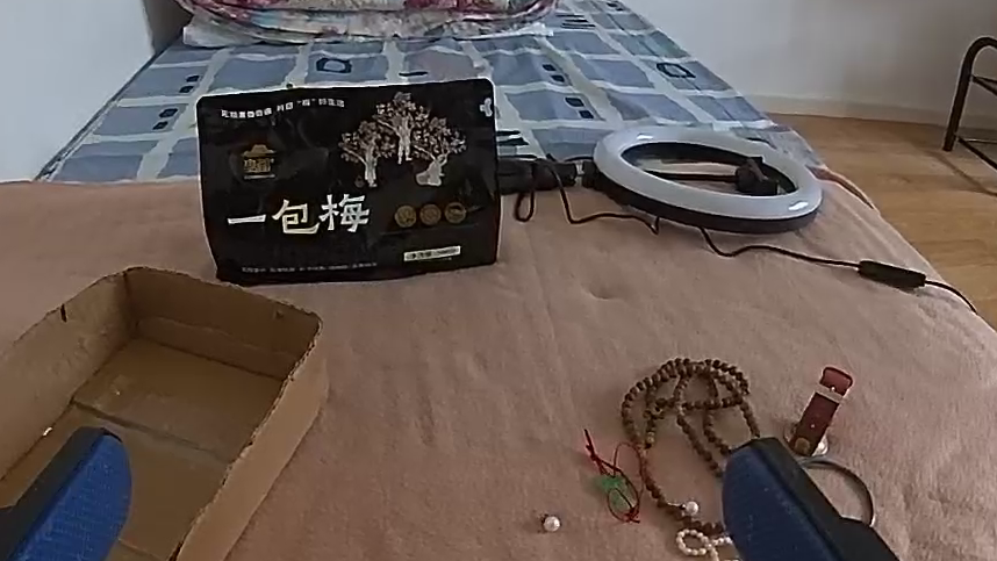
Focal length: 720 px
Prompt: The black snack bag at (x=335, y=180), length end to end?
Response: 23.2 centimetres

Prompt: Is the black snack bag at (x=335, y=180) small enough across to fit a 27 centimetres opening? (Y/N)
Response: Y

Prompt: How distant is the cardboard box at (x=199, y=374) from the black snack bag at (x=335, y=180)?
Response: 18.8 centimetres

